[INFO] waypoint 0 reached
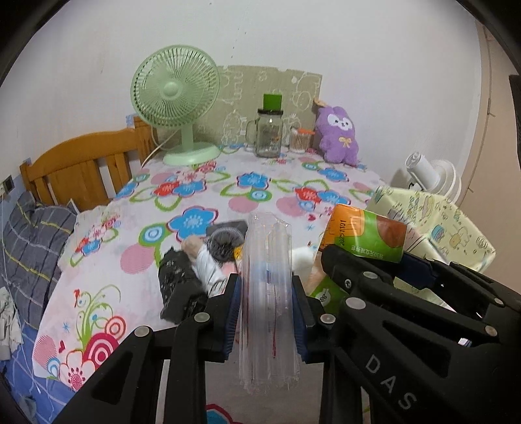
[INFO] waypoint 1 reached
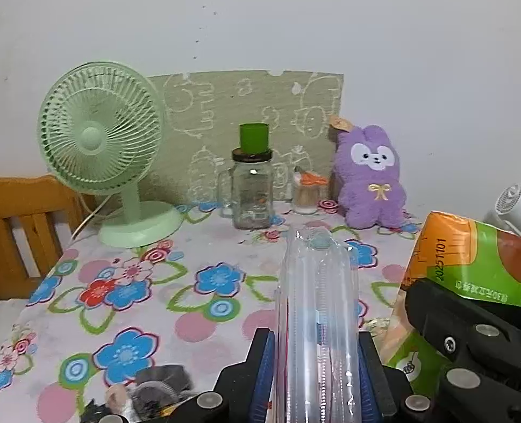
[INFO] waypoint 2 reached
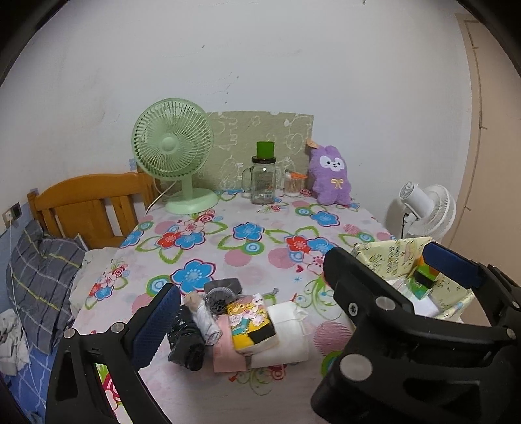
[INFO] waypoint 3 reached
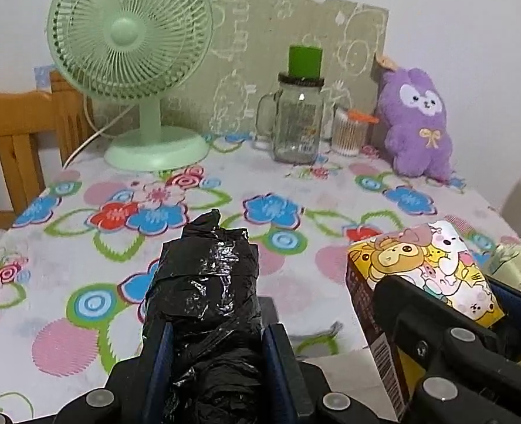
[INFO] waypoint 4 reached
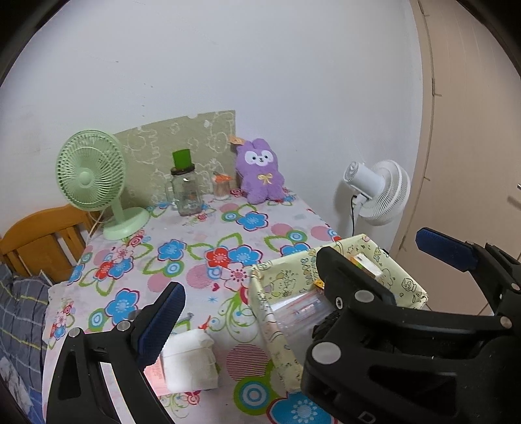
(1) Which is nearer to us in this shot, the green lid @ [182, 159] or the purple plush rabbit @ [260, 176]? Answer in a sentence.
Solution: Of the green lid @ [182, 159] and the purple plush rabbit @ [260, 176], the camera is closer to the green lid.
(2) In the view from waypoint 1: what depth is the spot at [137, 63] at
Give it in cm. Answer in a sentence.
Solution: Measured from the camera, the spot at [137, 63] is 61 cm away.
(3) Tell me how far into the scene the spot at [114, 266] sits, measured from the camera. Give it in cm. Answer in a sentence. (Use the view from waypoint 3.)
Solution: The z-distance from the camera to the spot at [114, 266] is 32 cm.
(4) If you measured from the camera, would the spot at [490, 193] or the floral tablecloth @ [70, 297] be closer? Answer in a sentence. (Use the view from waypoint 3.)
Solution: In the comparison between the spot at [490, 193] and the floral tablecloth @ [70, 297], the closer to the camera is the floral tablecloth @ [70, 297].
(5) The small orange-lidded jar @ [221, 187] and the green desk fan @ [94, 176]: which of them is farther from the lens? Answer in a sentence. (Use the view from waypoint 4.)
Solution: Of the small orange-lidded jar @ [221, 187] and the green desk fan @ [94, 176], the more distant from the viewpoint is the small orange-lidded jar.
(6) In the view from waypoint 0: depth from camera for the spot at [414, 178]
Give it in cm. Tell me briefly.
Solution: The spot at [414, 178] sits 63 cm from the camera.
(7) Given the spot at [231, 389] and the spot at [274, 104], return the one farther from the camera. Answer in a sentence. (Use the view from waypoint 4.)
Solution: Depth comparison of the spot at [231, 389] and the spot at [274, 104]: the farther is the spot at [274, 104].
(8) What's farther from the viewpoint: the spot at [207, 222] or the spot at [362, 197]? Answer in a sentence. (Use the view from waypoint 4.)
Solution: Of the two, the spot at [207, 222] and the spot at [362, 197], the farther is the spot at [362, 197].
